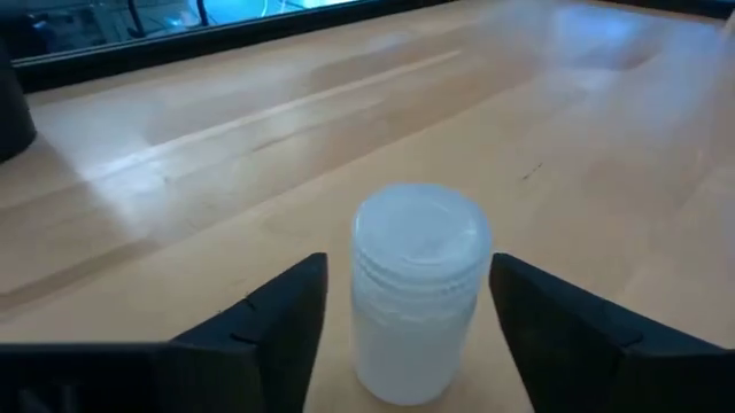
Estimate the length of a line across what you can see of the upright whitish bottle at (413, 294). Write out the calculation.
True size ≈ 3.1 cm
Opposite edges: (351, 294), (477, 294)
Size in the image = 477 − 351 = 126 px
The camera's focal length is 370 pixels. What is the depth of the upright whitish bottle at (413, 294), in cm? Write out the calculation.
Depth = focal length × true size / size in the image = 370 × 3.1 / 126 = 9.1 cm
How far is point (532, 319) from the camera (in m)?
0.080
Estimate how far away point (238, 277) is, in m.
0.151
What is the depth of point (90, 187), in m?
0.197
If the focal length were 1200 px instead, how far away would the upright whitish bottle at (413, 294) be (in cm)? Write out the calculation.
Depth = focal length × true size / size in the image = 1200 × 3.1 / 126 = 29.5 cm
